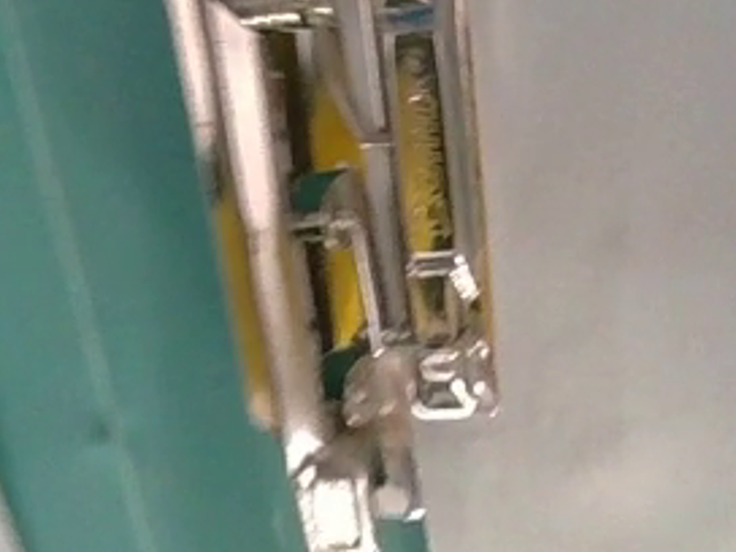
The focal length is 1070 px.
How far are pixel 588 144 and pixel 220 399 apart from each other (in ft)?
0.179

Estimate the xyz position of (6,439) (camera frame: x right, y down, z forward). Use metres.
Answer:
(-0.047, 0.021, 0.138)

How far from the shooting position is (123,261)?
128mm

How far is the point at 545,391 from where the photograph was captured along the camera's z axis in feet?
0.427

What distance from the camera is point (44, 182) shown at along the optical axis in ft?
0.408

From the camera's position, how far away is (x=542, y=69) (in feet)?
0.380

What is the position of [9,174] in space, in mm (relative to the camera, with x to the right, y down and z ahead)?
(-42, -12, 124)

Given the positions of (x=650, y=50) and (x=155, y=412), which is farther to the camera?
(x=155, y=412)

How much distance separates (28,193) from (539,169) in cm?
6.0

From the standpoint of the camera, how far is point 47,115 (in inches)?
4.78

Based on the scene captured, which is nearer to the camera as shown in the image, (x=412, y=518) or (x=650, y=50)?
(x=650, y=50)

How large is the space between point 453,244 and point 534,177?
0.039 ft

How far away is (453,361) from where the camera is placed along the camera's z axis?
0.422 feet

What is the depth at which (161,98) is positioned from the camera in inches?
4.72

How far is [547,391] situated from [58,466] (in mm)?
64

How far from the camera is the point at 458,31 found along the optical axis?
114 millimetres
